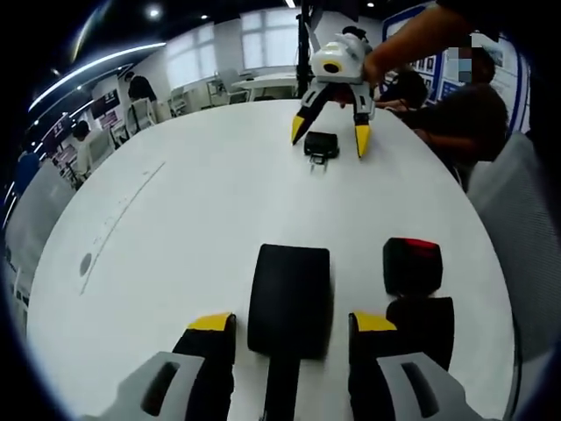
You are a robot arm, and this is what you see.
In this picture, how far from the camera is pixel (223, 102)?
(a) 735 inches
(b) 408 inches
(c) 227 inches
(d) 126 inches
(d)
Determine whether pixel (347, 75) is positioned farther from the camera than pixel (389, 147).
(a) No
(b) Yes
(a)
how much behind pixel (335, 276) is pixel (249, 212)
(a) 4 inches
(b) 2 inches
(b)
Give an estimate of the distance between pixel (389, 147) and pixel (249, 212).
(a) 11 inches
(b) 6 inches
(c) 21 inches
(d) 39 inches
(a)
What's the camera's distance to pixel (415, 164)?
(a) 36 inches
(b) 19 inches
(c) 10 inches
(c)
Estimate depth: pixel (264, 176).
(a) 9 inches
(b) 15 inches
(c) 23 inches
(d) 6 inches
(a)
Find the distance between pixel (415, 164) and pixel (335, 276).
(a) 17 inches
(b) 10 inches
(b)
